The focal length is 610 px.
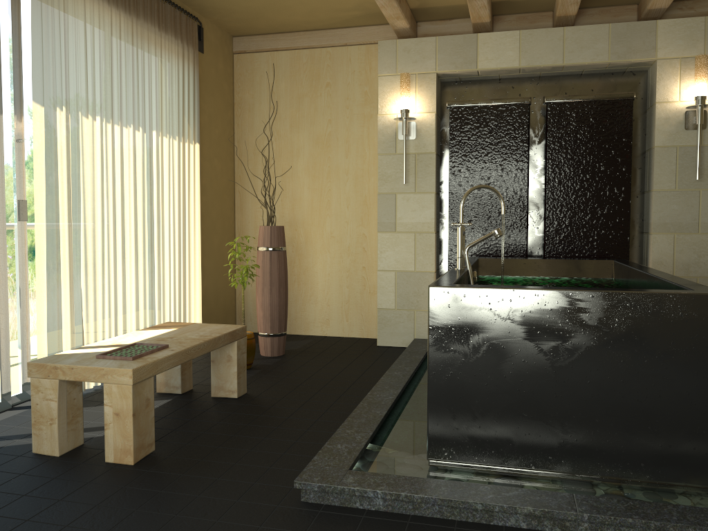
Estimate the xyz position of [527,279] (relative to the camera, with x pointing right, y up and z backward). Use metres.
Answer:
(1.11, -0.15, -3.91)

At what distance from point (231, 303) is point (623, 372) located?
12.8 feet

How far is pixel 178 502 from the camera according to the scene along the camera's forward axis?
2193 millimetres

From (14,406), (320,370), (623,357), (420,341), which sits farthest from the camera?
(420,341)

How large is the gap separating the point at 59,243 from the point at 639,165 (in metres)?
4.06

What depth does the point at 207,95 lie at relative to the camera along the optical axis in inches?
198

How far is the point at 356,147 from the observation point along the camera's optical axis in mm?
5246

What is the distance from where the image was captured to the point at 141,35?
13.3 ft

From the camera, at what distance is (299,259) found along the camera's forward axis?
5.43 meters

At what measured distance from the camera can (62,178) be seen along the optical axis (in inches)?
133

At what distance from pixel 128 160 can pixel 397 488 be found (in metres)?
2.83

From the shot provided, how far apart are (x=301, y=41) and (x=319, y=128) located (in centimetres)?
77

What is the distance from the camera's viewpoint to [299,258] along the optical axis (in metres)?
5.43

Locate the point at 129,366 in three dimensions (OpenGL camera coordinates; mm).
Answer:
(-932, -460, -2548)

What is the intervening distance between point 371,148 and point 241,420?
9.29 ft

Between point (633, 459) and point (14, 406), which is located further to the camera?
point (14, 406)

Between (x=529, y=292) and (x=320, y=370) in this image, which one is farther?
(x=320, y=370)

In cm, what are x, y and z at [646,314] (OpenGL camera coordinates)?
(106, -21, -223)

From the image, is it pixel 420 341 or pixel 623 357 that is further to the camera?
pixel 420 341

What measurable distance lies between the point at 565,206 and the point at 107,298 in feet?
10.7

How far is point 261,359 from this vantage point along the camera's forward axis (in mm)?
4489

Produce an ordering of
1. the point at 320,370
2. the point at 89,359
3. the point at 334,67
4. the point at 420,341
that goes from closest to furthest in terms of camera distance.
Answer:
the point at 89,359 < the point at 320,370 < the point at 420,341 < the point at 334,67

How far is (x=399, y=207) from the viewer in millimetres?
4855
